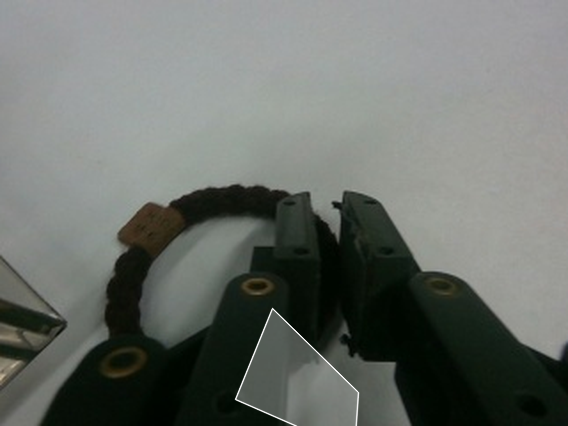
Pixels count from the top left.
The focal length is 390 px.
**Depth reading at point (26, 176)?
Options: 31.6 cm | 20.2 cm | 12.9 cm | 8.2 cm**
12.9 cm

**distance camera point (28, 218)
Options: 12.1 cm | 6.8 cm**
12.1 cm

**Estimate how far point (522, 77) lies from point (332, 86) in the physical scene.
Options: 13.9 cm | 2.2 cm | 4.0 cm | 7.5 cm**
7.5 cm

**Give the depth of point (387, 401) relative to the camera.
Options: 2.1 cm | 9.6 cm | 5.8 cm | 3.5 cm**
9.6 cm

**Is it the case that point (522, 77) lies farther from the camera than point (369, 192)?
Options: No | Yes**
Yes

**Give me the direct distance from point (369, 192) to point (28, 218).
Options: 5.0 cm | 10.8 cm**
10.8 cm

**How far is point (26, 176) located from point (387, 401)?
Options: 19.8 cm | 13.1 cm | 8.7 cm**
13.1 cm

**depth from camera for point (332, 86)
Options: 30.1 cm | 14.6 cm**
14.6 cm

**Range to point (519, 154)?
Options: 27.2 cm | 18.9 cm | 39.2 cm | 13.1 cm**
13.1 cm

